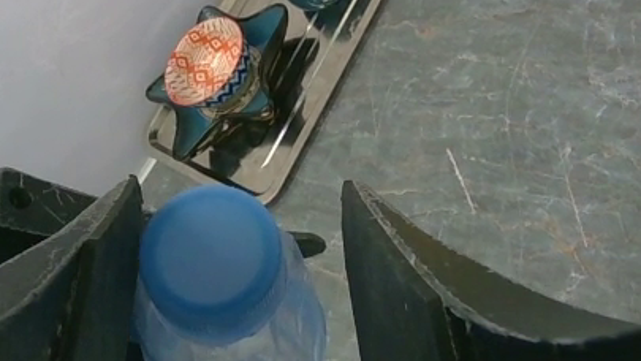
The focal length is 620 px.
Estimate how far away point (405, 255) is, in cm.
9.6
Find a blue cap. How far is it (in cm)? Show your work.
Position in the image: (212, 265)
Opposite edges: (196, 335), (224, 187)
Size in pixels = √((224 − 196)² + (335 − 187)²) = 151 px
Physical size ≈ 3.5 cm
Depth = focal length × physical size / size in pixels = 620 × 3.5 / 151 = 14.4 cm
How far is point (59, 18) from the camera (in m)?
0.734
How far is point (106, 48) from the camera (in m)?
0.785
